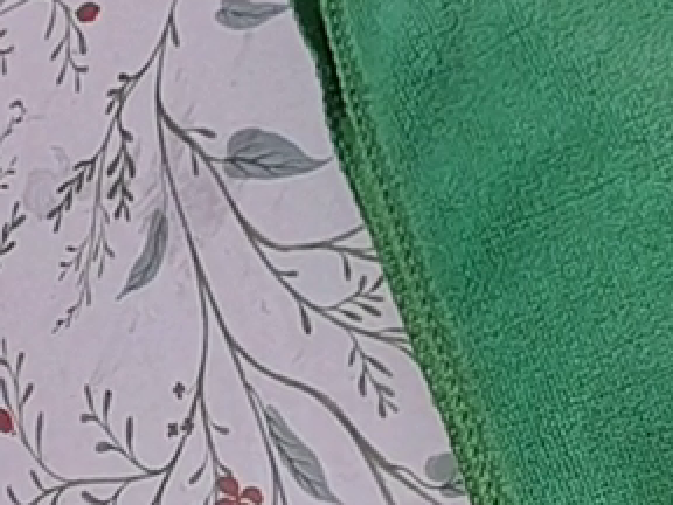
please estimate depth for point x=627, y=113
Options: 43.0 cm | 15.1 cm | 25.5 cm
15.1 cm
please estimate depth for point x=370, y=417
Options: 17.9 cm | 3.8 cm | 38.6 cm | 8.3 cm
17.9 cm
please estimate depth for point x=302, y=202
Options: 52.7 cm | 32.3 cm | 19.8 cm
19.8 cm
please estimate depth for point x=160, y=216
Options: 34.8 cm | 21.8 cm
21.8 cm
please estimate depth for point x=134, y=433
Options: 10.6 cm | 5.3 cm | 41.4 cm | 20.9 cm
20.9 cm
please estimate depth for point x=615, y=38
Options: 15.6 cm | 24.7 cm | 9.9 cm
15.6 cm
